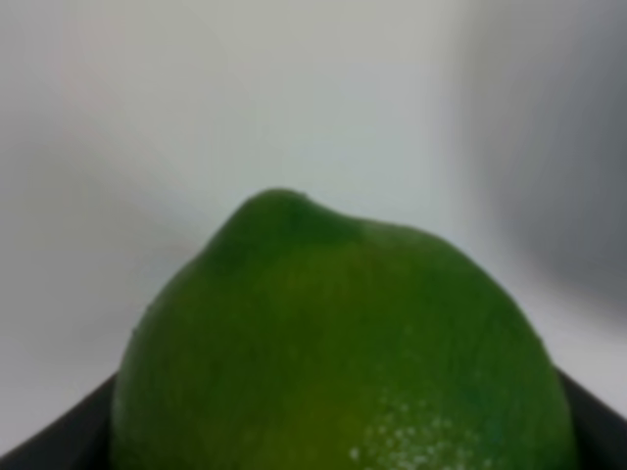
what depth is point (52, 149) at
approximately 186mm
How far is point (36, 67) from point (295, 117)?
approximately 83mm
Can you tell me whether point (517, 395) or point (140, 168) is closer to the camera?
point (517, 395)
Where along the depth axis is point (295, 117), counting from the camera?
approximately 189mm
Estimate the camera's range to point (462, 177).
approximately 192mm
